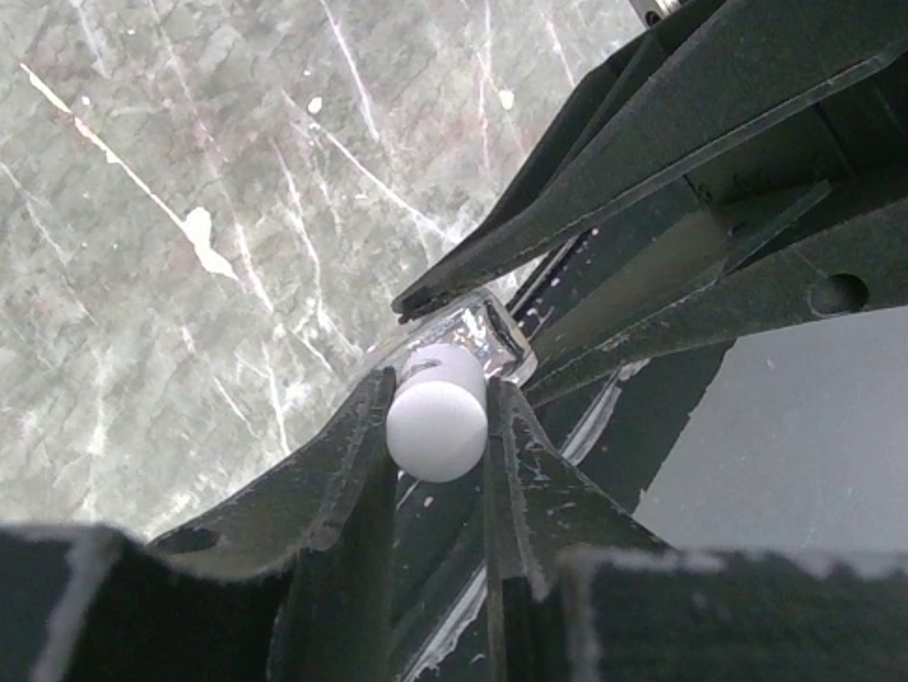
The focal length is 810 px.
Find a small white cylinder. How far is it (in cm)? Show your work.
Position in the image: (436, 423)
Opposite edges: (389, 412), (484, 412)
Apparent span = 484 - 389 = 95 px
Real span ≈ 1.4 cm
Depth = focal length * real span / apparent span = 810 * 1.4 / 95 = 11.9 cm
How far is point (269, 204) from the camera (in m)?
0.355
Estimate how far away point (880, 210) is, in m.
0.125
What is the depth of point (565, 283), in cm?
42.9
